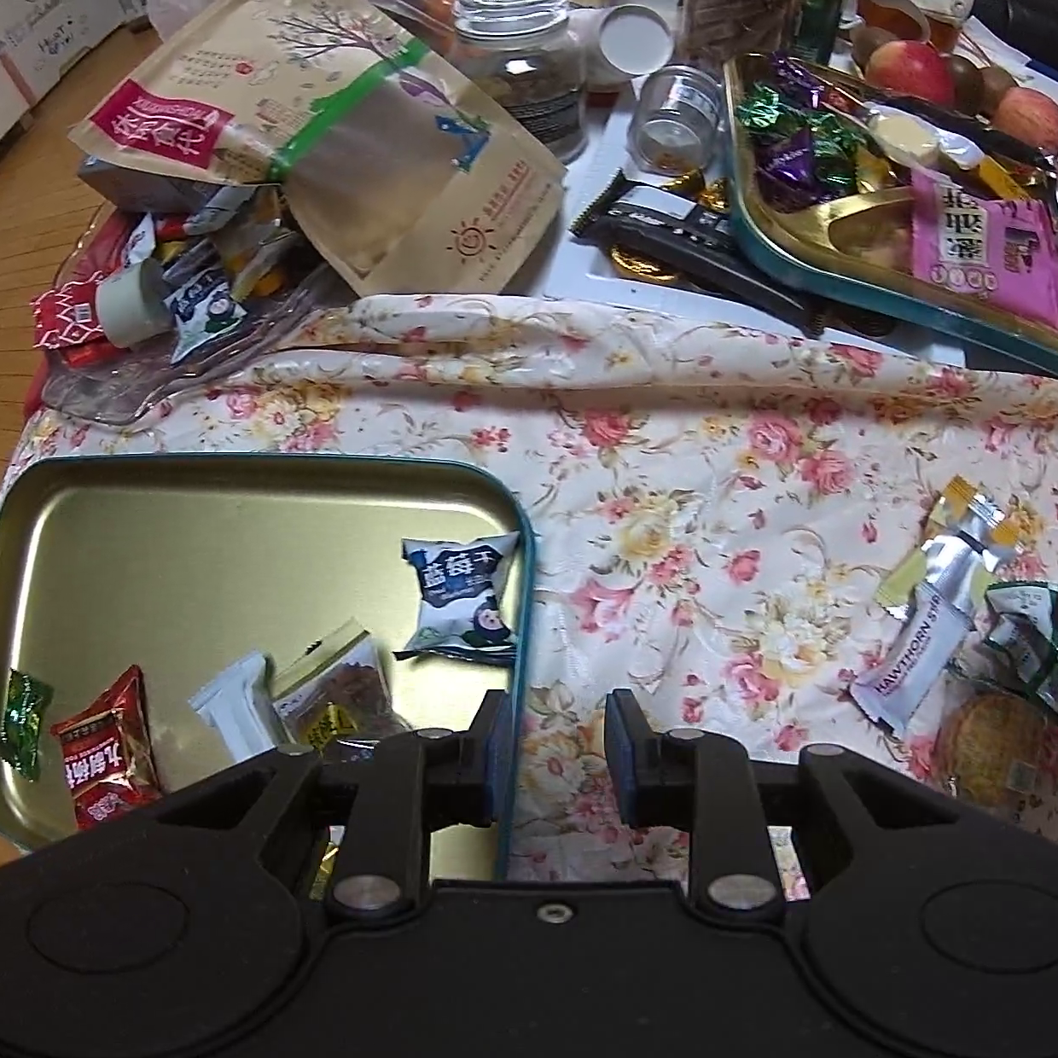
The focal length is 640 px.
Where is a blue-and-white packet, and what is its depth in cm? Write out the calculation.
Pixel: (458, 597)
Edges: (456, 659), (457, 541)
Span in pixels = sqrt((457 - 456)^2 + (659 - 541)^2) = 118 px
True span: about 4.7 cm
Distance from the camera = focal length * true span / span in pixels = 640 * 4.7 / 118 = 25.5 cm
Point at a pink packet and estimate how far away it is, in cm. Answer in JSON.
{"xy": [987, 239], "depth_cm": 24.7}
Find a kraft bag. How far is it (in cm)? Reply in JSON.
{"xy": [363, 171], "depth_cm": 24.3}
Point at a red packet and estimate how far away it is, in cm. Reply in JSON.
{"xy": [107, 758], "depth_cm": 22.2}
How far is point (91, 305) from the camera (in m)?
0.30
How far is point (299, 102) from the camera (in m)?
0.22
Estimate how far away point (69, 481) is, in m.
0.28
